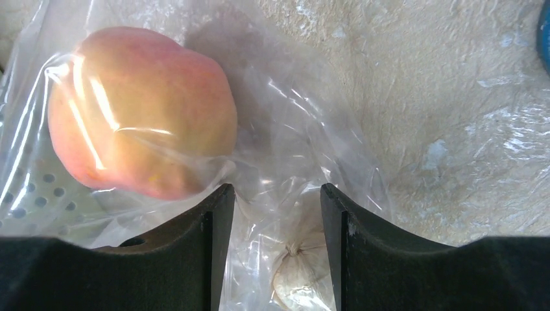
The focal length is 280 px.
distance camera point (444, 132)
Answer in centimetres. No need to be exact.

12 centimetres

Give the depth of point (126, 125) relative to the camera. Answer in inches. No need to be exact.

4 inches

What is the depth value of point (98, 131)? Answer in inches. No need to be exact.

4 inches

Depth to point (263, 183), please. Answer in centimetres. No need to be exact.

16 centimetres

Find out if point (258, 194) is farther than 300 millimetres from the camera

nope

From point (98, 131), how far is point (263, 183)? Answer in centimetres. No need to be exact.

9 centimetres

